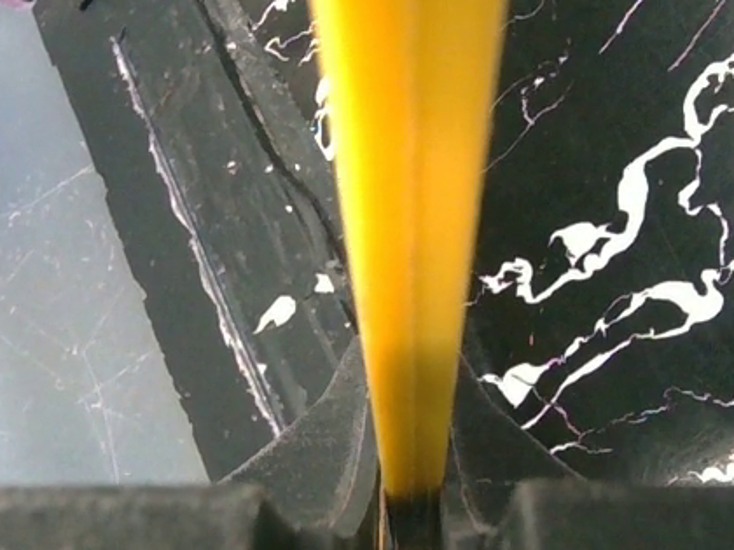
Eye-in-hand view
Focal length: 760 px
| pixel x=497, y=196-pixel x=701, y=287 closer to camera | pixel x=701, y=287 |
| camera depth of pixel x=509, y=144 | 314 millimetres |
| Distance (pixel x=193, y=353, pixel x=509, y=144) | 210 millimetres |
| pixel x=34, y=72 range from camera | 557 millimetres |
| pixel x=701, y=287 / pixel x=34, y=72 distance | 488 millimetres |
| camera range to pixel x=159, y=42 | 470 millimetres |
